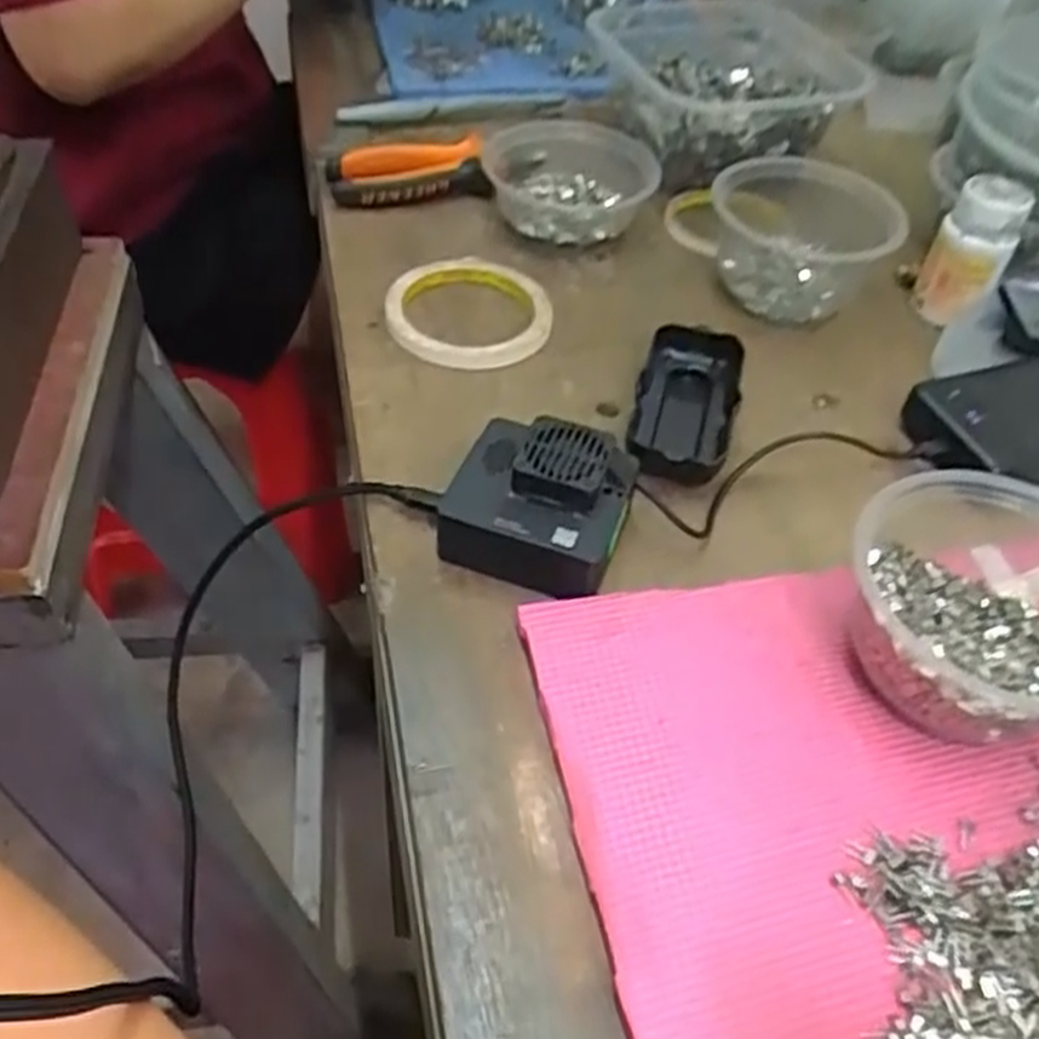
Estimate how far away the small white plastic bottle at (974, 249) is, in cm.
57.7
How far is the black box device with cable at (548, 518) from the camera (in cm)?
43.8
